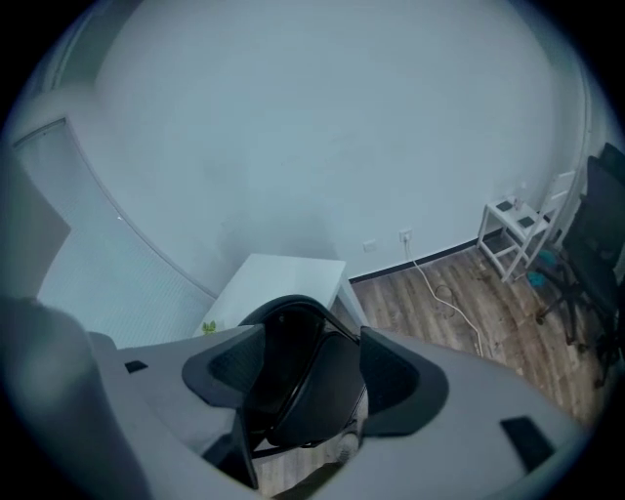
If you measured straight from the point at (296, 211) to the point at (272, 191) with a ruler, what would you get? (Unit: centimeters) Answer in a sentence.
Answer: Measured point to point, the point at (296, 211) and the point at (272, 191) are 16.9 cm apart.
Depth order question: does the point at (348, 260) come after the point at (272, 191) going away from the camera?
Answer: Yes
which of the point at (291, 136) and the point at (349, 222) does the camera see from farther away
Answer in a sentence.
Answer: Checking the point at (291, 136) against the point at (349, 222), the farther from the camera turns out to be the point at (349, 222).
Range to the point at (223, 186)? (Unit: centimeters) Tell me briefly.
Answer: The point at (223, 186) is at a depth of 69.6 cm.
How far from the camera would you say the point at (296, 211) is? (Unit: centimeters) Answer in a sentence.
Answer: Along the camera's viewing axis, the point at (296, 211) is 81.6 cm out.
